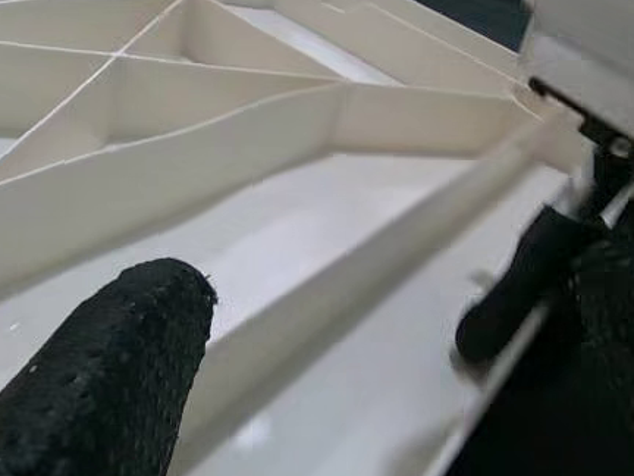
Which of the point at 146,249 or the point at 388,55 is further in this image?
the point at 388,55

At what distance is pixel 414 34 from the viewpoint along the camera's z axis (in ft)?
1.241

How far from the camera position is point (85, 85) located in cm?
22.5

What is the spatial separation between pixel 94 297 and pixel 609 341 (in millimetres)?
72

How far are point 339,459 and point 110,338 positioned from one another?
10.7 cm

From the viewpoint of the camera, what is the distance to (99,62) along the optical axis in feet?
0.768

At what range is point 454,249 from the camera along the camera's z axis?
24.5cm

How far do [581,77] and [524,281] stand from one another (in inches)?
3.15

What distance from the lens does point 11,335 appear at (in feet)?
0.527

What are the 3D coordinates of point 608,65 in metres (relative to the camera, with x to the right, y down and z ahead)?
(0.058, -0.034, 0.114)

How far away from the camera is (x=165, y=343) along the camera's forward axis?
0.080 m

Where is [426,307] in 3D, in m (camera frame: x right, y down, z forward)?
(0.039, 0.025, 0.213)

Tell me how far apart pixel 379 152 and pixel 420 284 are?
0.104 m

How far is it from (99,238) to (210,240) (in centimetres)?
3.8

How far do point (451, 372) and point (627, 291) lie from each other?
117mm

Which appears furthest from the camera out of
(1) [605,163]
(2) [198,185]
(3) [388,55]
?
(3) [388,55]

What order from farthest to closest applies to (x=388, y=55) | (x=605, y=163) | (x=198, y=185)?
1. (x=388, y=55)
2. (x=198, y=185)
3. (x=605, y=163)

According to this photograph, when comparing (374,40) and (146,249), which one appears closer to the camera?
(146,249)

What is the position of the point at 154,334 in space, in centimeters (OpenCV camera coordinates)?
(-2.1, 1.2, 7.7)

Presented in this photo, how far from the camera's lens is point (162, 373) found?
0.257ft

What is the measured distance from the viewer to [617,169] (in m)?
0.154

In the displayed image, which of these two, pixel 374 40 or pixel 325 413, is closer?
pixel 325 413

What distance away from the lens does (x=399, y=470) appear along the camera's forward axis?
0.534 feet
